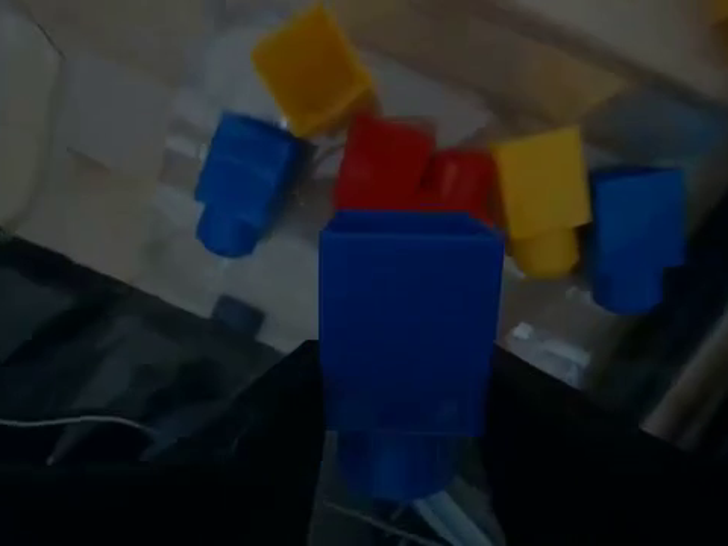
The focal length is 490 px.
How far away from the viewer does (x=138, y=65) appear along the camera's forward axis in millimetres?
228

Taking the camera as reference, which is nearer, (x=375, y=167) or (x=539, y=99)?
(x=375, y=167)

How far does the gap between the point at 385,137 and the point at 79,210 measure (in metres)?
0.168

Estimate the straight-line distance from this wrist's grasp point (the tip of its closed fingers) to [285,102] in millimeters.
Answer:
103

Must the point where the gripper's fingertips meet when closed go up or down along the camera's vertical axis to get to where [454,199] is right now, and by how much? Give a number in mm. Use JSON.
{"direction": "up", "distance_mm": 48}

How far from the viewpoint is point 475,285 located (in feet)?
0.279

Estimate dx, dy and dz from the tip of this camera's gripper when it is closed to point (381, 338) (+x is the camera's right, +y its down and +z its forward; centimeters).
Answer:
(-0.5, -0.7, -2.2)

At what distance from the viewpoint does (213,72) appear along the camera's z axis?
22.6cm

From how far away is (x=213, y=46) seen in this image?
0.223 m

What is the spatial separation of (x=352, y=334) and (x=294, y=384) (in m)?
0.014

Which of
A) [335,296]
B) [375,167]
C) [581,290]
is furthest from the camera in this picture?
[581,290]

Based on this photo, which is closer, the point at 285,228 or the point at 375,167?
the point at 375,167

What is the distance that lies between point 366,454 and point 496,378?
0.030 m

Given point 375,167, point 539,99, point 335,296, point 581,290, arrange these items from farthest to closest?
point 581,290 > point 539,99 > point 375,167 > point 335,296

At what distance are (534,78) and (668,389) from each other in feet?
0.512

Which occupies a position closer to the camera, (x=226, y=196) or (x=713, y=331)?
(x=226, y=196)

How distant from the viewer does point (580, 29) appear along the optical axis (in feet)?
0.685

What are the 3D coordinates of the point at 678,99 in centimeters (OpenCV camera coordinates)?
(13.4, -7.4, 21.3)

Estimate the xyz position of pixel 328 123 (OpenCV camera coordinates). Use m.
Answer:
(-0.013, -0.053, 0.177)

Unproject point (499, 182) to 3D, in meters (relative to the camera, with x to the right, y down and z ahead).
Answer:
(0.053, -0.035, 0.196)

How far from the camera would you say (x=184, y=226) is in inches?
9.80

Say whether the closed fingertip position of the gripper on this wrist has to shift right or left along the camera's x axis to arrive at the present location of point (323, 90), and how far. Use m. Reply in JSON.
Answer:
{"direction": "left", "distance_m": 0.021}

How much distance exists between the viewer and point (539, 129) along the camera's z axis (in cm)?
22.1

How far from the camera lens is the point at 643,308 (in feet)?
0.686

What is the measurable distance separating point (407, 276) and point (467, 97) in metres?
0.161

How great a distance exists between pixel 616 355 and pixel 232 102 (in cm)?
22.1

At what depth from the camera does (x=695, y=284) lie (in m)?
0.221
